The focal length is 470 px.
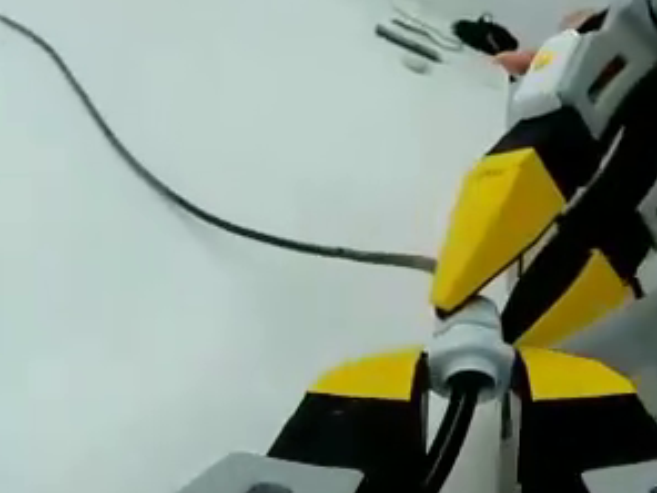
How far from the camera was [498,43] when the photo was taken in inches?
53.84

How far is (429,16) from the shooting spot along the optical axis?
4.802 feet

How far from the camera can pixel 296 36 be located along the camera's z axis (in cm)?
76.0

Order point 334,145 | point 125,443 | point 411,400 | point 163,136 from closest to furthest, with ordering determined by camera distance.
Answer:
point 411,400
point 125,443
point 163,136
point 334,145

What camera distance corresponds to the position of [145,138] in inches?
15.55

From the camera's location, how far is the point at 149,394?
23.6 centimetres

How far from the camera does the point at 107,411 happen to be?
0.713 feet

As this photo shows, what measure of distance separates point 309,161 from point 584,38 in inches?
14.20

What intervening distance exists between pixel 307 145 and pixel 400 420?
17.08 inches

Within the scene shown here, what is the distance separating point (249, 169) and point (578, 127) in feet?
1.095

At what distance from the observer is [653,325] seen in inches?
9.98

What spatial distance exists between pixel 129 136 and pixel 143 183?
0.206 ft

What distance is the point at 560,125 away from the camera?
0.127m

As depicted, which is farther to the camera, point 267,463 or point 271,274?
point 271,274

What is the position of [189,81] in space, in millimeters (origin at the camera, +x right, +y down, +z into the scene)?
(-167, -176, 501)

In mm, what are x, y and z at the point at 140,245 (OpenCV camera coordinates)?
(-131, 5, 309)

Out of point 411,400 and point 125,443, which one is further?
point 125,443

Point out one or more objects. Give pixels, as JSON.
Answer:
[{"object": "white cable gland", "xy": [471, 356]}]
